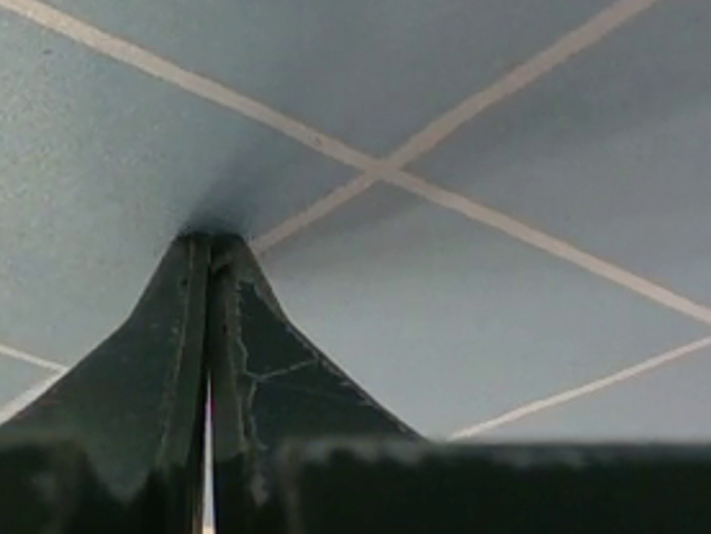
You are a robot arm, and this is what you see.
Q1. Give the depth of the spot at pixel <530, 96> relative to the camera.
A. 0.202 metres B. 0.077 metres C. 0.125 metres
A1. C

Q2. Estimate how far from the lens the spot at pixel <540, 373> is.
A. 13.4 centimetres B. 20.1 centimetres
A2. B

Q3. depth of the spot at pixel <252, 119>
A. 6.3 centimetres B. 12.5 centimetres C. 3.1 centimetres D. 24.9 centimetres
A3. B

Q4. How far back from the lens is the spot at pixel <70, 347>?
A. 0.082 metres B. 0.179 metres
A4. B

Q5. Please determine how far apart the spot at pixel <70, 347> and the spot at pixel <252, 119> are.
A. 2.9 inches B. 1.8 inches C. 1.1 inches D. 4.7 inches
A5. A

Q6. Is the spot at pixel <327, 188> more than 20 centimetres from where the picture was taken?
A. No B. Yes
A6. A

